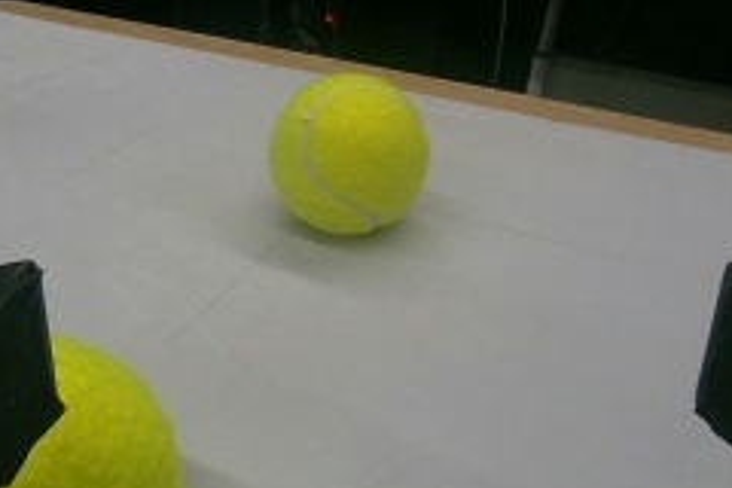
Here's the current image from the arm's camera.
the tennis ball at (x=349, y=135) grip opening (cm) = 6.2
the tennis ball at (x=349, y=135) z-depth (cm) = 24.5
